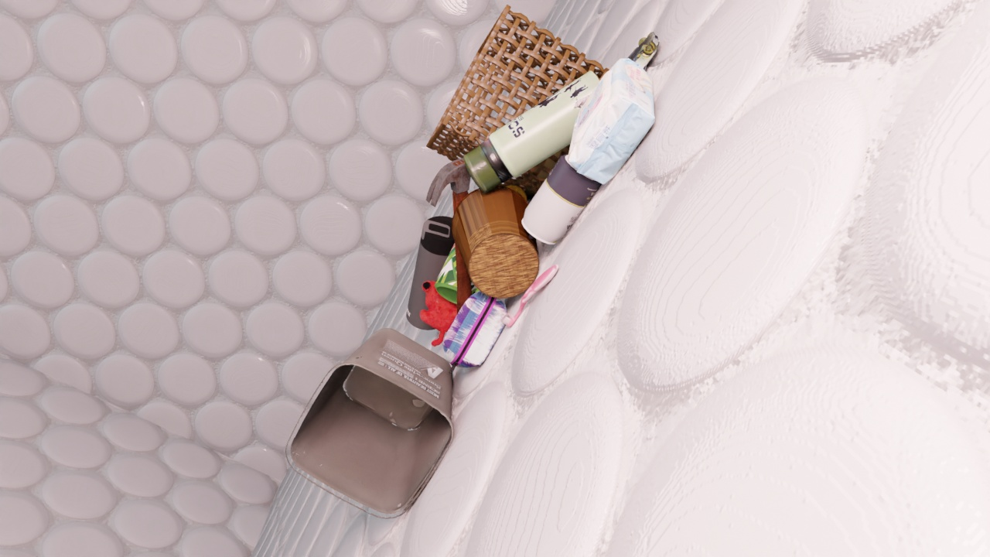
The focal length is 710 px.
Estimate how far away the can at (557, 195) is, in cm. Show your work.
Edge pixels: (579, 173), (533, 237)
True size parallel to the image plane ≈ 10.7 cm
Size in the image = √((579 - 533)² + (237 - 173)²) = 79 px
Depth = focal length · true size / size in the image = 710 · 10.7 / 79 = 96.2 cm
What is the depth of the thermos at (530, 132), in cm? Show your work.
Edge pixels: (465, 166), (599, 81)
True size parallel to the image plane ≈ 23.6 cm
Size in the image = √((599 - 465)² + (166 - 81)²) = 159 px
Depth = focal length · true size / size in the image = 710 · 23.6 / 159 = 105.4 cm
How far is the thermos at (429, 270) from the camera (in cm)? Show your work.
Edge pixels: (442, 216), (416, 328)
True size parallel to the image plane ≈ 23.4 cm
Size in the image = √((442 - 416)² + (328 - 216)²) = 115 px
Depth = focal length · true size / size in the image = 710 · 23.4 / 115 = 144.5 cm
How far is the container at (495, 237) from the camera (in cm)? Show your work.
Edge pixels: (501, 188), (501, 299)
True size parallel to the image plane ≈ 16.6 cm
Size in the image = 299 - 188 = 111 px
Depth = focal length · true size / size in the image = 710 · 16.6 / 111 = 106.2 cm
